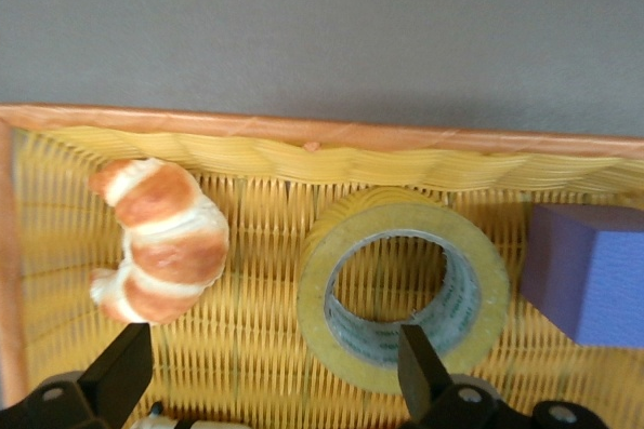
Vertical fingertip aim correction toward the basket at (236, 361) (wrist cam): down
lateral correction for the basket at (236, 361): left
axial distance tip to the tape at (462, 321) (inches): 3
the tape at (462, 321) L-R distance from jaws (inches): right: 4
the basket at (236, 361) observed depth (inches): 11
